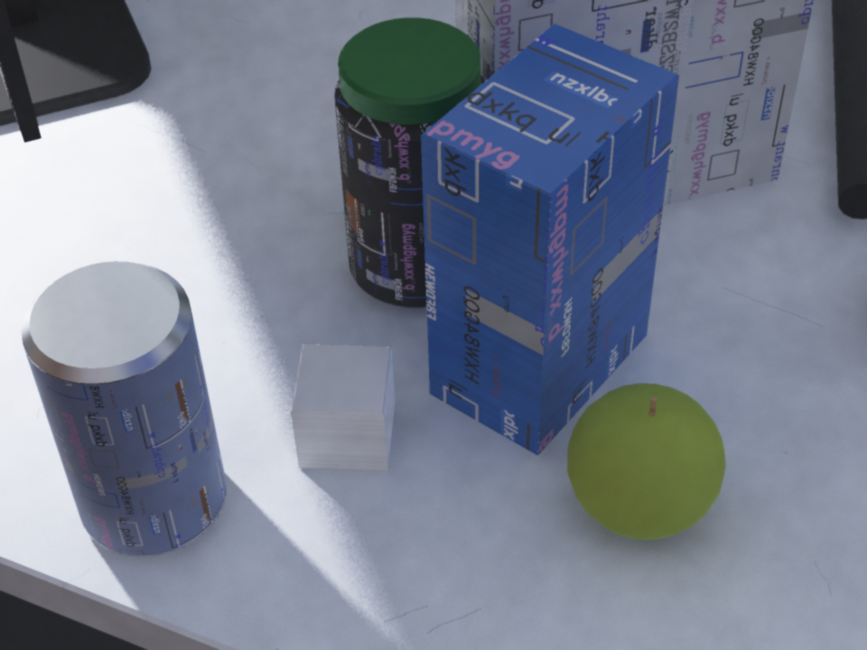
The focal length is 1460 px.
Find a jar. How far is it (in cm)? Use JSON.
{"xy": [385, 143], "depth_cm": 65.5}
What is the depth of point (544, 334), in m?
0.61
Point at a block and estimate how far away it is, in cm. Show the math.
Position in the image: (343, 407)
Edge pixels: (340, 468), (345, 345)
Size in pixels = sqrt((345 - 340)^2 + (468 - 345)^2) = 123 px
Real size: about 5.6 cm
Distance = focal length * real size / size in pixels = 1460 * 5.6 / 123 = 66.5 cm
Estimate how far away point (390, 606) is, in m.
0.62
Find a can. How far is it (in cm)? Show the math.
Position in the image: (127, 405)
Edge pixels: (50, 426), (207, 391)
Size in pixels = sqrt((207 - 50)^2 + (426 - 391)^2) = 161 px
Real size: about 6.3 cm
Distance = focal length * real size / size in pixels = 1460 * 6.3 / 161 = 57.1 cm
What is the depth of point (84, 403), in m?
0.56
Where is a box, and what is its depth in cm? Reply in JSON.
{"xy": [544, 231], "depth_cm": 57.0}
